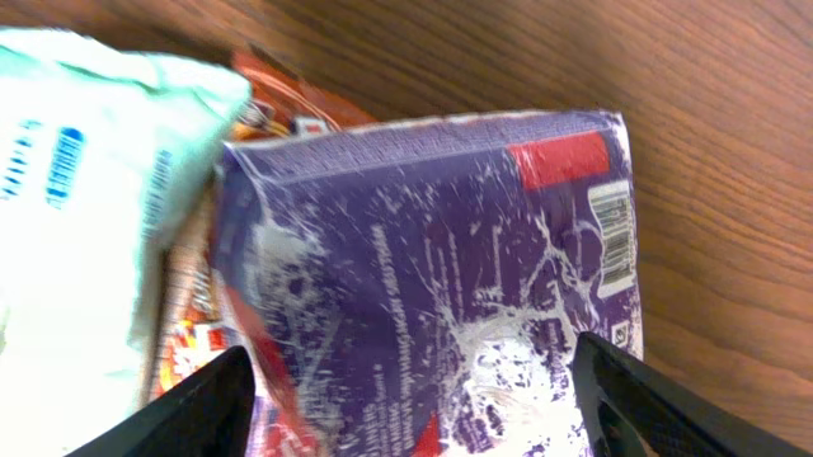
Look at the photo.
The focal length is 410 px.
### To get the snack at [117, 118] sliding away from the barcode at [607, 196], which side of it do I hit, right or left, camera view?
Right

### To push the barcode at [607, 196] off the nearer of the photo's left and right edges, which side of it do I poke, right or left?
Left

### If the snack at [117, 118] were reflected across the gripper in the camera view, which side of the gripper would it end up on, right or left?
Right

